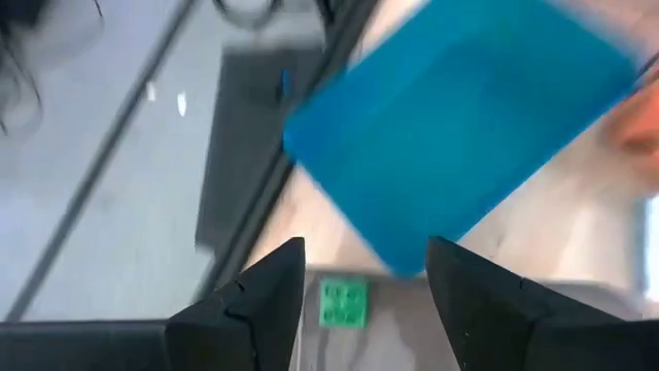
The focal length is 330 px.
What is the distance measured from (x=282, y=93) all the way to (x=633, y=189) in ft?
0.901

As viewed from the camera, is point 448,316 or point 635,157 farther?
point 635,157

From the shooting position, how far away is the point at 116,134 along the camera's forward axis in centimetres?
137.9

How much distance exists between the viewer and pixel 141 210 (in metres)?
1.283

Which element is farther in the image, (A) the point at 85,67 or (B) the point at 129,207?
(A) the point at 85,67

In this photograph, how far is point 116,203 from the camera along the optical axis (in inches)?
51.75

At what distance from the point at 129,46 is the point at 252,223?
159.2 centimetres

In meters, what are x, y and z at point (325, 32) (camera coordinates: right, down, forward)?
(-0.005, -0.136, 0.289)

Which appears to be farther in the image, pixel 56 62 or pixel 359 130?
pixel 56 62

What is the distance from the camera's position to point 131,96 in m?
1.400

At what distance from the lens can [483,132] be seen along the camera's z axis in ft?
0.805

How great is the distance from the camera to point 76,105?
4.773ft

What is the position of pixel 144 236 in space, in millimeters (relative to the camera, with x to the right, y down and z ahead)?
(-711, 180, 1258)

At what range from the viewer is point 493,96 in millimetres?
246

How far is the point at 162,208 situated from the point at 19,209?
28.04 inches

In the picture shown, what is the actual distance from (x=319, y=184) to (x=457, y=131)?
11.8 centimetres

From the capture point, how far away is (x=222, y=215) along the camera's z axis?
282 mm

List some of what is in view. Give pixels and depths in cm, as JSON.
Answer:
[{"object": "green brick", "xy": [342, 302], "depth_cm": 22.9}]
